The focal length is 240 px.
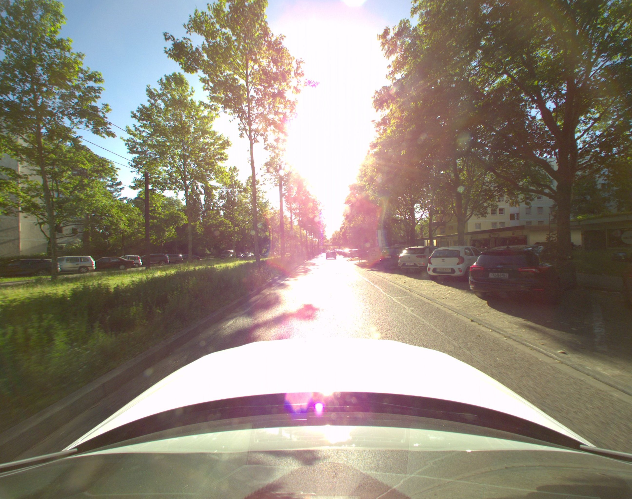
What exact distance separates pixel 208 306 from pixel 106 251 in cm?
4441

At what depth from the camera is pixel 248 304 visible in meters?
6.82

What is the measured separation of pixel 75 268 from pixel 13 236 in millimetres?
20860

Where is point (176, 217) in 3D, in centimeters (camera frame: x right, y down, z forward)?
(-2491, -517, 4087)

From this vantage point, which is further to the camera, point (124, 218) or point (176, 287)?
point (124, 218)

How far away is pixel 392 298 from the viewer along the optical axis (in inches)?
291

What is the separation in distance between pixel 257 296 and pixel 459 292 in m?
6.77

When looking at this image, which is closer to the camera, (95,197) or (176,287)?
(176,287)

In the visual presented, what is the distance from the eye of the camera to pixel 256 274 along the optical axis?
10.1 meters

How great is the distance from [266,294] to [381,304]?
4.01m

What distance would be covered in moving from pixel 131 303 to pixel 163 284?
158 cm

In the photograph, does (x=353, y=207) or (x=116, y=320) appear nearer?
(x=116, y=320)

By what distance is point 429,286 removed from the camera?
363 inches

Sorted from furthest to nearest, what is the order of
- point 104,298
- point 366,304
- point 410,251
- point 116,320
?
point 410,251 > point 366,304 > point 104,298 > point 116,320

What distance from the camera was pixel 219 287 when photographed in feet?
23.1

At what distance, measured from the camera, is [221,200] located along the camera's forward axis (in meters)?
39.3

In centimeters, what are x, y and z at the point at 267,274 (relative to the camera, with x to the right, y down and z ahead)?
(-258, 127, 1153)

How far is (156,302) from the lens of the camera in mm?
5106

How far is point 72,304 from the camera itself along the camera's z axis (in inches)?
140

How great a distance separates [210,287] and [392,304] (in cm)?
508

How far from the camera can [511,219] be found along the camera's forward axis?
155 ft

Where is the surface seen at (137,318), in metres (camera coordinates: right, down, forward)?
(-3.29, 1.25, 4.26)

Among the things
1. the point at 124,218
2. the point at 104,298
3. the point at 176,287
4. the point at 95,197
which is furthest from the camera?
the point at 124,218
